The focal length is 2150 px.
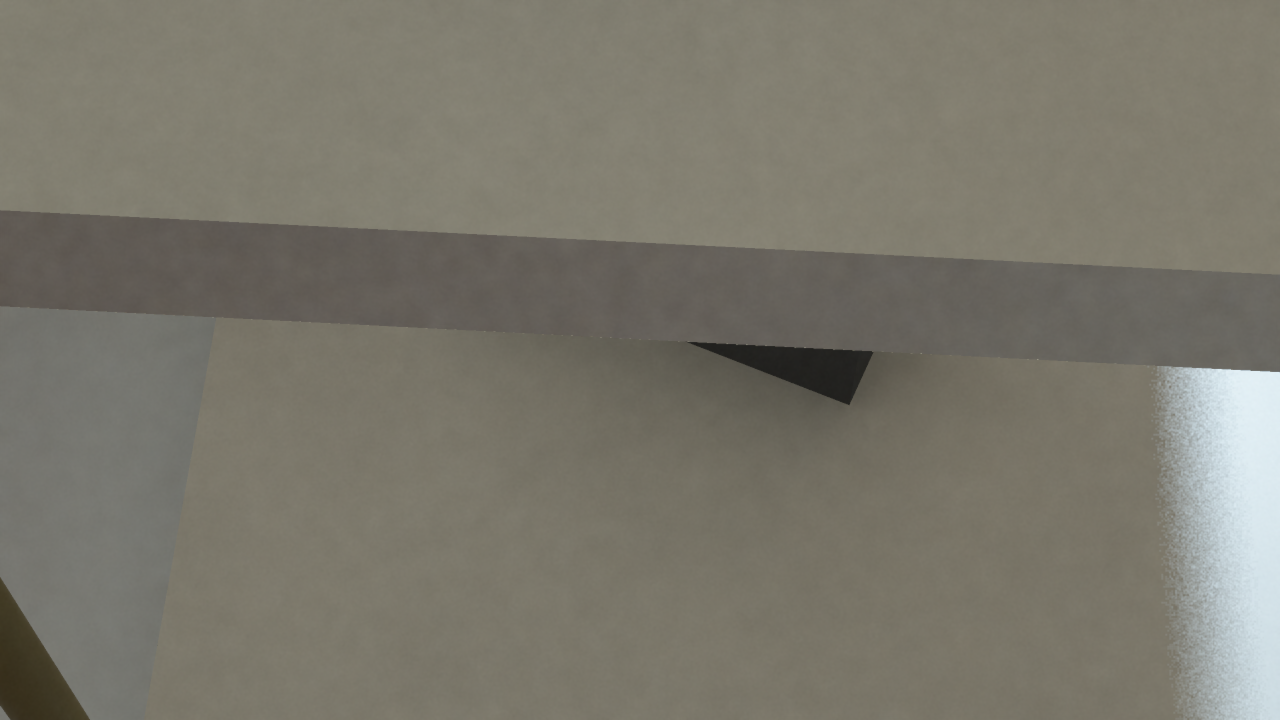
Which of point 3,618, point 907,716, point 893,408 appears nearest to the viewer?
point 3,618

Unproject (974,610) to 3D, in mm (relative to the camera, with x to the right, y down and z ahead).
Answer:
(59, 44, 377)

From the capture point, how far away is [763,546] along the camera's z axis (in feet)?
1.258

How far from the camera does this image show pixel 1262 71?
20.2 centimetres

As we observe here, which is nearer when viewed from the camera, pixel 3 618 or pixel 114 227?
pixel 114 227

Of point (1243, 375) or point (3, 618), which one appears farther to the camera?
point (1243, 375)

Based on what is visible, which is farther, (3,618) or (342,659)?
(342,659)

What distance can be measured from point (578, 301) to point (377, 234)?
0.020 m

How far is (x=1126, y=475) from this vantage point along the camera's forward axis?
39.1cm

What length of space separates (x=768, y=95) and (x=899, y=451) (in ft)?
0.657

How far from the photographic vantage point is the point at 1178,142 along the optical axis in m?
0.198

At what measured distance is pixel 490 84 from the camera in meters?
0.201

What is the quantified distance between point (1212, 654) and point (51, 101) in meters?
0.244

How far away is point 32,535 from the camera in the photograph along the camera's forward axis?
1.322 feet

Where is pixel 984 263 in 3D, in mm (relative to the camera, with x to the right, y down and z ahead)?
(31, -9, 192)

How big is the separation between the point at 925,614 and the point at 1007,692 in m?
0.020

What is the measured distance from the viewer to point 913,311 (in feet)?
0.655

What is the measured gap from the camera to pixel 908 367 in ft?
1.317

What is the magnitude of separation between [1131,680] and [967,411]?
0.190 ft

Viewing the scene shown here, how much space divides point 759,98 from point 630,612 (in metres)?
0.190

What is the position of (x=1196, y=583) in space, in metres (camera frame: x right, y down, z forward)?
(0.098, 0.039, 0.380)

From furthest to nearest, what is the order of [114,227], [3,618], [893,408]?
[893,408], [3,618], [114,227]

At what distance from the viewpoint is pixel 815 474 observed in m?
0.390
